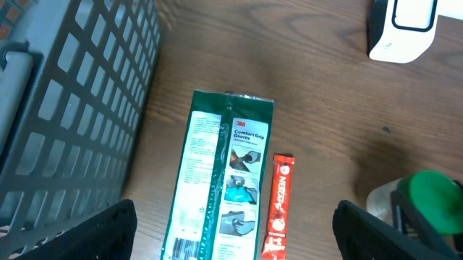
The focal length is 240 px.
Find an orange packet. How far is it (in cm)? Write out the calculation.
Pixel: (277, 196)
Opposite edges: (270, 206), (288, 208)
Size in pixels = √((288 − 270)² + (208 − 206)²) = 18 px
Actual size ≈ 2.8 cm
Depth = focal length × actual size ÷ size in pixels = 240 × 2.8 ÷ 18 = 37.3 cm
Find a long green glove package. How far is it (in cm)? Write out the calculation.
Pixel: (213, 226)
Opposite edges: (178, 174), (261, 184)
Size in pixels = √((261 − 178)² + (184 − 174)²) = 84 px
Actual size ≈ 13.1 cm
Depth = focal length × actual size ÷ size in pixels = 240 × 13.1 ÷ 84 = 37.4 cm
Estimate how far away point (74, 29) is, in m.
0.159
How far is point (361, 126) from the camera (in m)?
0.410
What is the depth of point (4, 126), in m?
0.120
